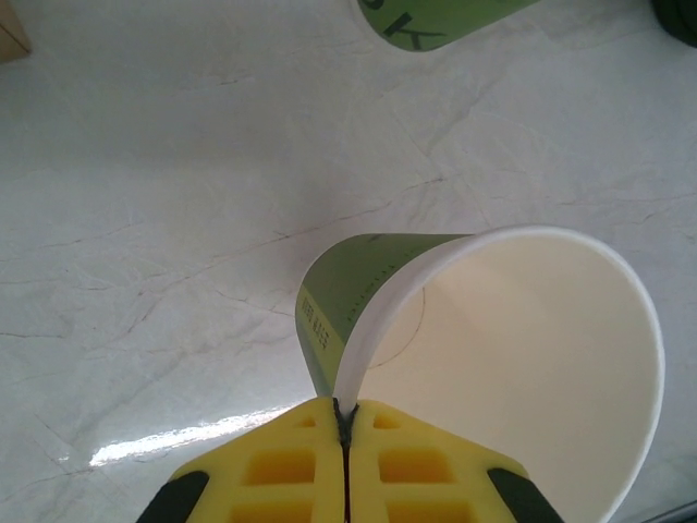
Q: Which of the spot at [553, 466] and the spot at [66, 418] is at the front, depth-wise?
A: the spot at [553, 466]
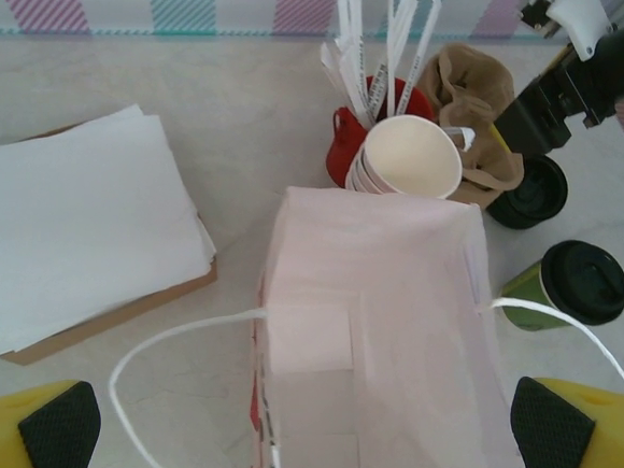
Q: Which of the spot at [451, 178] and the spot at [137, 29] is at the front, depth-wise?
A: the spot at [451, 178]
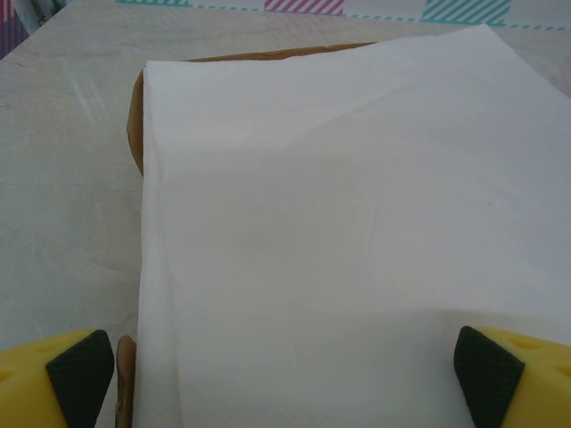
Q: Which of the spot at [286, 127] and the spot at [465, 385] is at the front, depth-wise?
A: the spot at [465, 385]
